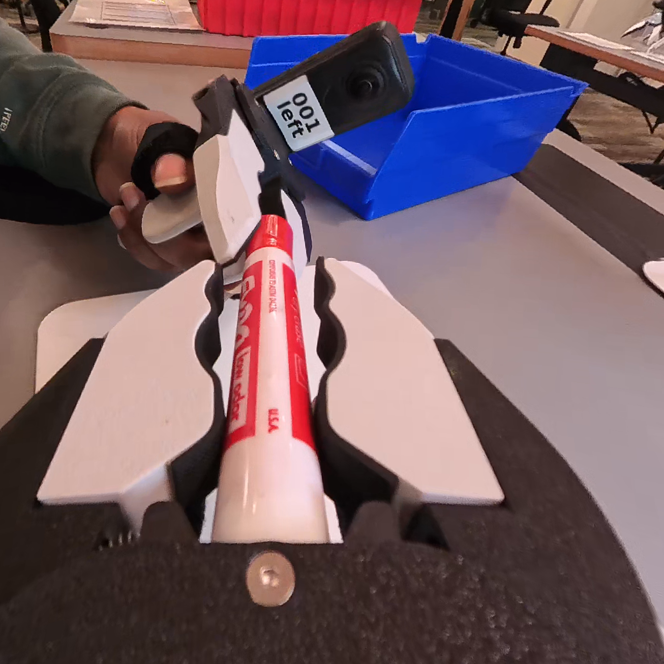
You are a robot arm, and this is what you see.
how far away is the red-and-white dry-erase marker seen at column 266, row 394 from the white whiteboard seen at column 67, row 326 Answer: It's about 0.204 m.
I need to know if the white whiteboard seen at column 67, row 326 is closer than 0.4 m to the camera. Answer: Yes
Is it more than 0.1 m from the camera to the red-and-white dry-erase marker seen at column 266, row 394? Answer: No
